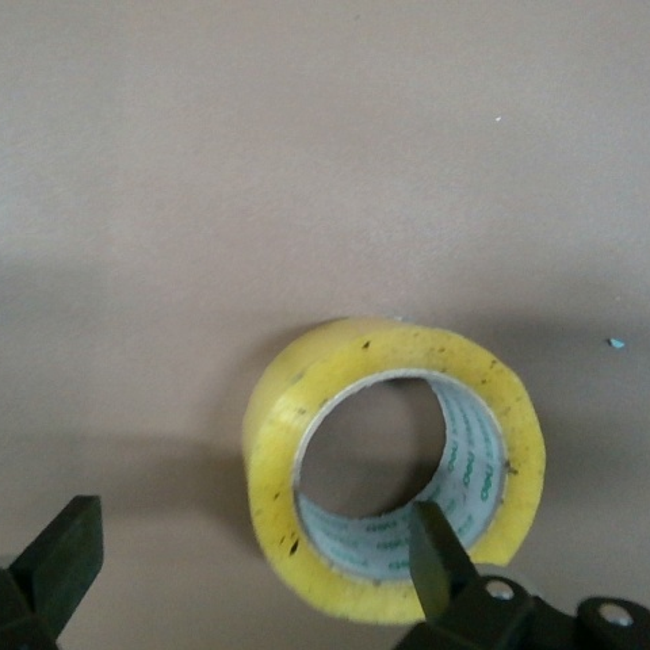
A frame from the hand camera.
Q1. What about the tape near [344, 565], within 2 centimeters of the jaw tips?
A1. No

